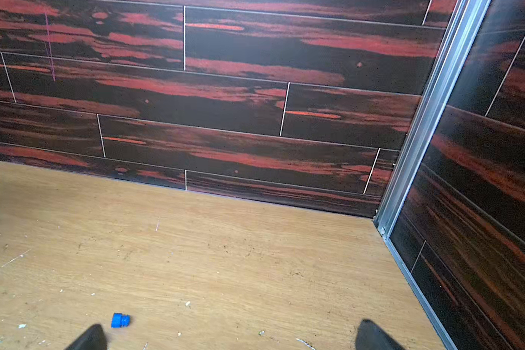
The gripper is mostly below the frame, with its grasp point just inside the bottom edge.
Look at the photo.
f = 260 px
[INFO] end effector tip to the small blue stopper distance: 29.1 cm
